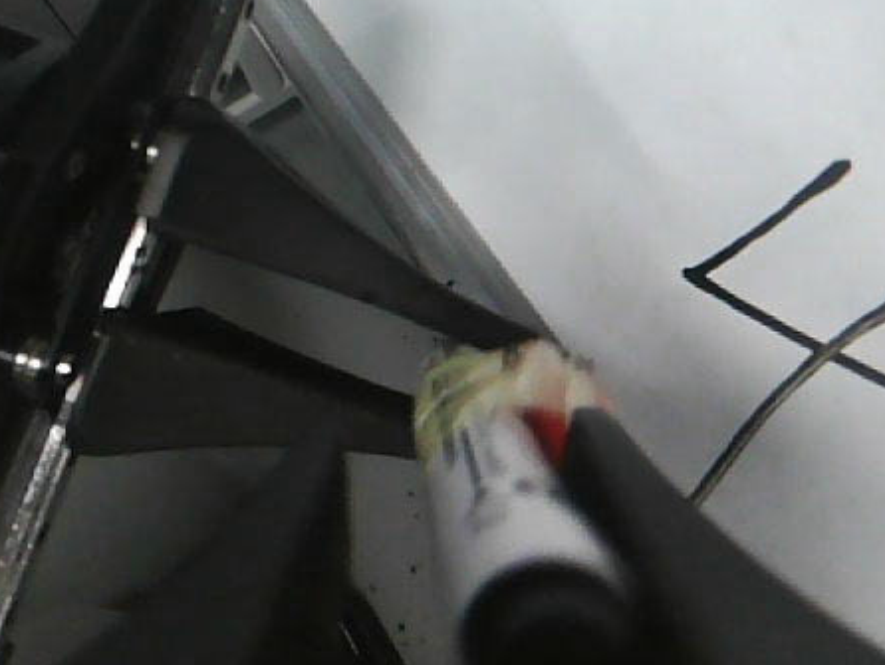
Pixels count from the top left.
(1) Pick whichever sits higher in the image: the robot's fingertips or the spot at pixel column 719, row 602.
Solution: The robot's fingertips.
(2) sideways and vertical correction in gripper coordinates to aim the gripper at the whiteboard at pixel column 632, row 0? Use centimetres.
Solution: Right by 4.2 centimetres, then up by 4.2 centimetres.
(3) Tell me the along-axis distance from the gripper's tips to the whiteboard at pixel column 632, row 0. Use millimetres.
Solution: 133 millimetres.
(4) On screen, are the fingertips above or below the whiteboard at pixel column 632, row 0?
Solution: Below.
